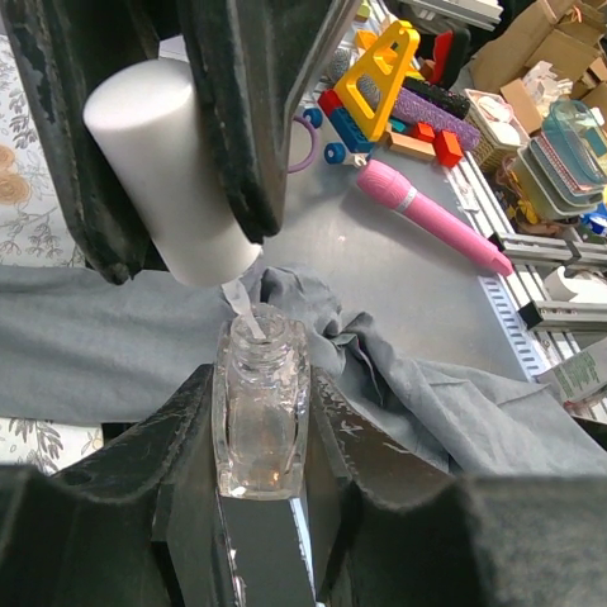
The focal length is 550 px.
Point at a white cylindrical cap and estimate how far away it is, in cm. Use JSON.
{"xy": [141, 110], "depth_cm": 6.6}
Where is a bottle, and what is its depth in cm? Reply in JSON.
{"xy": [264, 366], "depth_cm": 12.0}
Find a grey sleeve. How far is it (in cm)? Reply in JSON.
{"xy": [6, 341], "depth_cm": 38.8}
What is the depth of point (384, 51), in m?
0.654
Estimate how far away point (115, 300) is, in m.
0.424
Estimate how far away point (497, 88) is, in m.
2.876
